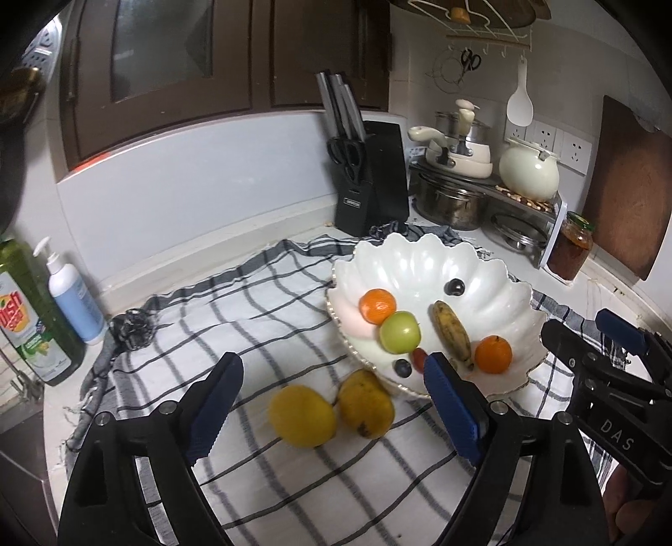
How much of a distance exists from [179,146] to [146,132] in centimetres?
9.4

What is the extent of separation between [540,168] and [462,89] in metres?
0.31

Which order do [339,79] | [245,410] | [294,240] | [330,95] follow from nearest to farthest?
[245,410] → [339,79] → [330,95] → [294,240]

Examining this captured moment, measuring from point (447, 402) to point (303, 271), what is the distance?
0.36 m

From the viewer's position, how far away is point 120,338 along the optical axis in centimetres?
26.8

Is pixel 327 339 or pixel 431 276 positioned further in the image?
pixel 431 276

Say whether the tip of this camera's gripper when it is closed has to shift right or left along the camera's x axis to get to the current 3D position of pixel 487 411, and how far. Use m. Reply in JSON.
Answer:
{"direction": "right", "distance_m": 0.051}

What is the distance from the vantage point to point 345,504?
0.539 ft

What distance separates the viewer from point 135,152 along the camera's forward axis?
259 mm

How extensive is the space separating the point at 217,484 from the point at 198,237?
1.261ft

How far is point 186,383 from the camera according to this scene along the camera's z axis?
0.839 feet

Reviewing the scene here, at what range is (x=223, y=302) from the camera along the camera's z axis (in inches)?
14.06

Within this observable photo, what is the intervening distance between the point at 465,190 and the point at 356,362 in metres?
0.47

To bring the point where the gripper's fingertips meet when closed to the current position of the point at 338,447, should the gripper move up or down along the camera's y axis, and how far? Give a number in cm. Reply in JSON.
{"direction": "down", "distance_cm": 11.9}

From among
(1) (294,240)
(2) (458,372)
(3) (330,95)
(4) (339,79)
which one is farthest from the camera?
(1) (294,240)

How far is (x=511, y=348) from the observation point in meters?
0.24

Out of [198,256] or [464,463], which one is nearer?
[464,463]

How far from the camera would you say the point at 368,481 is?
0.18m

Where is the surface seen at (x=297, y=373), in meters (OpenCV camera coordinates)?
(-0.040, 0.099, 0.278)

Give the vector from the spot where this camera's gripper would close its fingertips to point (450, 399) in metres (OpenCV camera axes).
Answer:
(0.042, 0.006, -0.051)

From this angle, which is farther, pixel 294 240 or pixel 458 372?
pixel 294 240

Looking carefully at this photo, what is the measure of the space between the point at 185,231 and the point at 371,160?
0.35m

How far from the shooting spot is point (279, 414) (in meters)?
0.20

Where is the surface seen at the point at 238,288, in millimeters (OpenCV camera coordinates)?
(-147, 5, 384)

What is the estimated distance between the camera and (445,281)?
0.38m

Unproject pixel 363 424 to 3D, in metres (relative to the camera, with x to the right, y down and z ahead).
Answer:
(0.026, 0.121, 0.201)

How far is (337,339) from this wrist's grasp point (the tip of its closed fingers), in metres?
0.19
